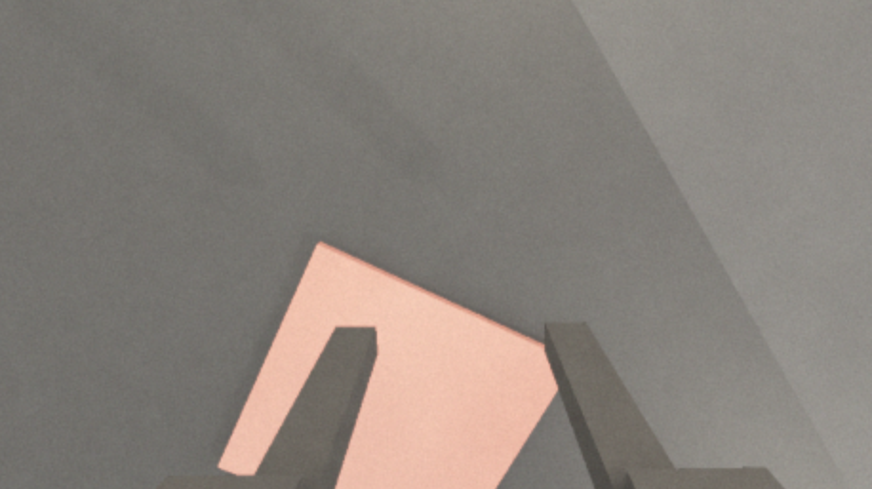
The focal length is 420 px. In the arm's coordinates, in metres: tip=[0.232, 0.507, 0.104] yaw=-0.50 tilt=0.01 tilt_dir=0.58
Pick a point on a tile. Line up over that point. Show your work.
Tile: pixel (416, 406)
Where the gripper would land: (459, 291)
Offset right in the picture: about -0.017 m
Offset up in the picture: about -0.046 m
Picture right, in the arm's axes = (cos(yaw), sin(yaw)) = (cos(-0.50), sin(-0.50)) = (0.878, -0.479)
Picture up, in the arm's axes = (-sin(yaw), cos(yaw)) = (0.479, 0.878)
Move = offset right * picture right + offset up * picture up = -0.017 * (0.878, -0.479) + (-0.046) * (0.479, 0.878) = (-0.037, -0.032) m
New position = tip + move = (0.232, 0.507) + (-0.037, -0.032) = (0.195, 0.475) m
Length of the move = sqrt((-0.037)^2 + (-0.032)^2) = 0.049 m
Lined up before the move (within 0.02 m)? 0.049 >= 0.02, so no
